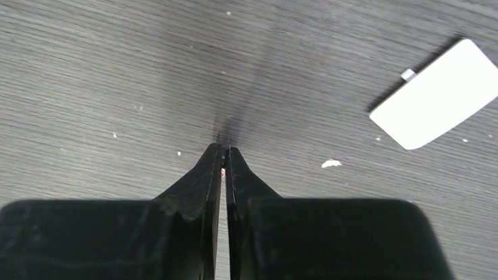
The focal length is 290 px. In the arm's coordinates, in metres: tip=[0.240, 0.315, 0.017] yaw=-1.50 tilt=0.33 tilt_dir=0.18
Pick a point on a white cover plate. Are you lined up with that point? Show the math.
White cover plate: at (438, 93)
Where the gripper would land: (223, 145)
Error right in the image: about 0.098 m
Error up in the image: about 0.034 m
Image right, in the arm's axes = (cos(yaw), sin(yaw)) = (cos(-1.50), sin(-1.50)) = (0.071, -0.997)
Image up, in the arm's axes = (-sin(yaw), cos(yaw)) = (0.997, 0.071)
Move = error right * image right + error up * image up = 0.098 * (0.071, -0.997) + 0.034 * (0.997, 0.071) = (0.041, -0.095) m
Target = tip + move = (0.240, 0.315) + (0.041, -0.095) = (0.281, 0.220) m
Distance to move = sqrt(0.041^2 + (-0.095)^2) = 0.103 m
Lined up (within 0.02 m)? 0.103 >= 0.02, so no
